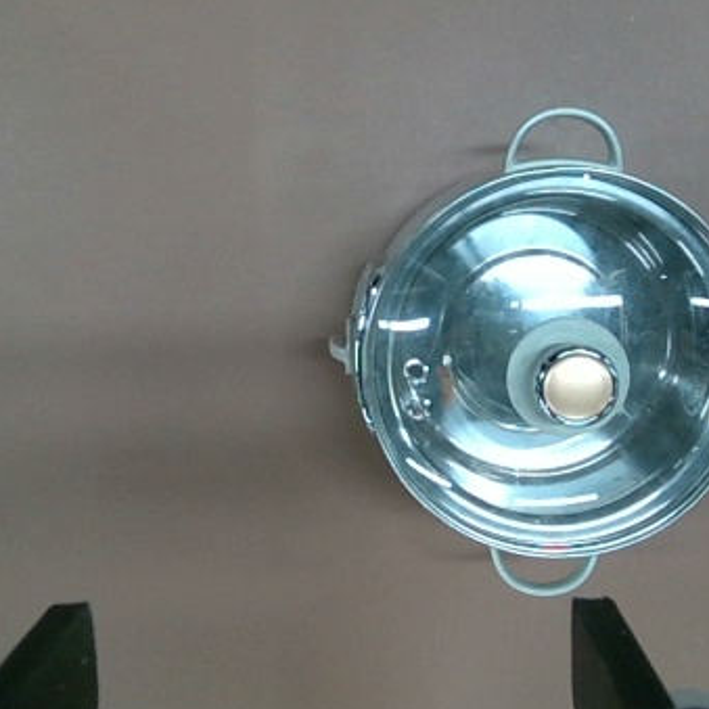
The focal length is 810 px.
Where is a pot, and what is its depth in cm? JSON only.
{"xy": [546, 348], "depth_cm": 45.8}
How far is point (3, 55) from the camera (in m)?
0.605
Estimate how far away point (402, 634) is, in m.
0.659
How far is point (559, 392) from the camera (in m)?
0.446
